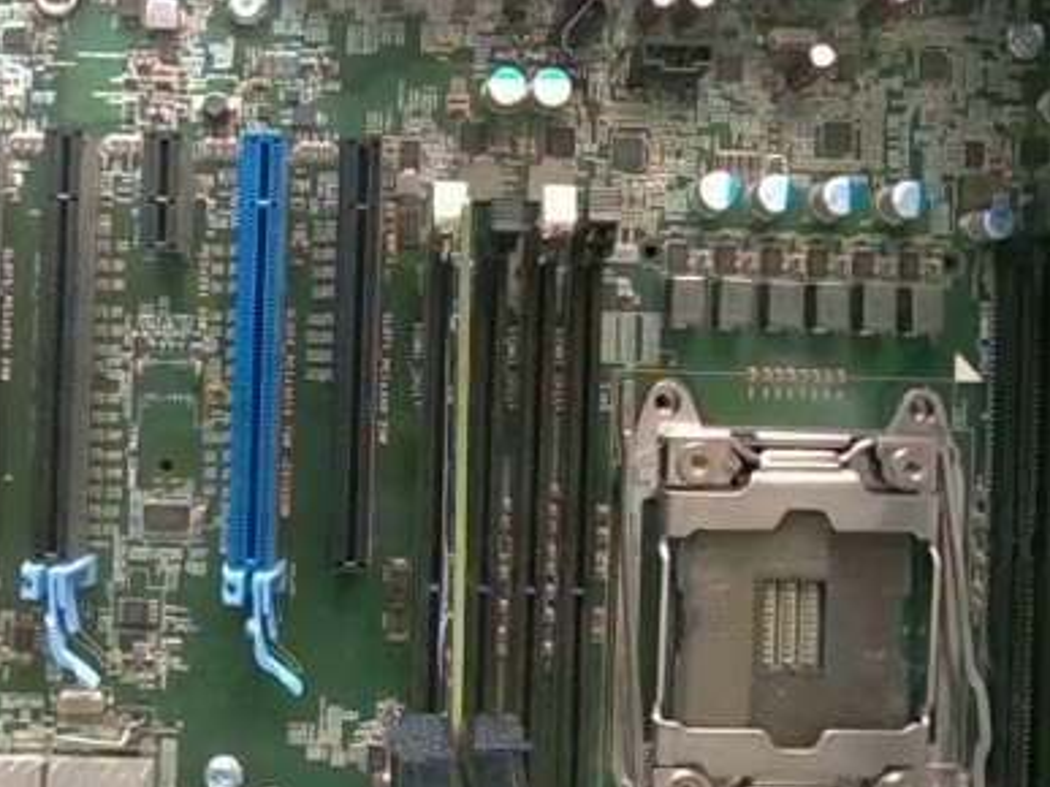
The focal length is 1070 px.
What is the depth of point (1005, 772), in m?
0.228
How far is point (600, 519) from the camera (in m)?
0.228
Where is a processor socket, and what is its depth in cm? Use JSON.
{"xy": [788, 625], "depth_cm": 22.9}
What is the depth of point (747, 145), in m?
0.232
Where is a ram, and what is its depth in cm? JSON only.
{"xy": [459, 476], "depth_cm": 22.5}
